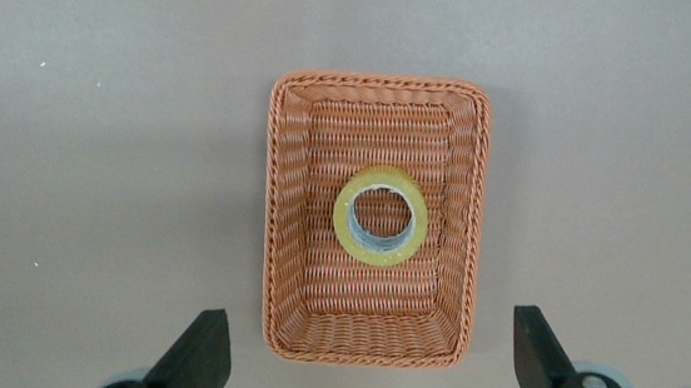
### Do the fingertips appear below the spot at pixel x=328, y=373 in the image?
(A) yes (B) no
(B)

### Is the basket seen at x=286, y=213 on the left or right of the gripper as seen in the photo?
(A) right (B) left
(B)

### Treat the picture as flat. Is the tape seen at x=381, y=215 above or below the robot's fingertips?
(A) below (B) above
(B)

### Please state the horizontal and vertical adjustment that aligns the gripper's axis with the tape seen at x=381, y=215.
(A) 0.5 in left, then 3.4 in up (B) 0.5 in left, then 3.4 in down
(B)

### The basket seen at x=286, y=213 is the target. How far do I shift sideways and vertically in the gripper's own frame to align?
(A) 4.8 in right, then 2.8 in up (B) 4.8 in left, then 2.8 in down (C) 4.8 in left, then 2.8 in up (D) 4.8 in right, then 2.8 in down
(B)

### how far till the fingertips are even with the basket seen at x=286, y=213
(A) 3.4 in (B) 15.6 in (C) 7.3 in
(B)

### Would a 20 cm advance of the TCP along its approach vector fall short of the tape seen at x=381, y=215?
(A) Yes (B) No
(A)

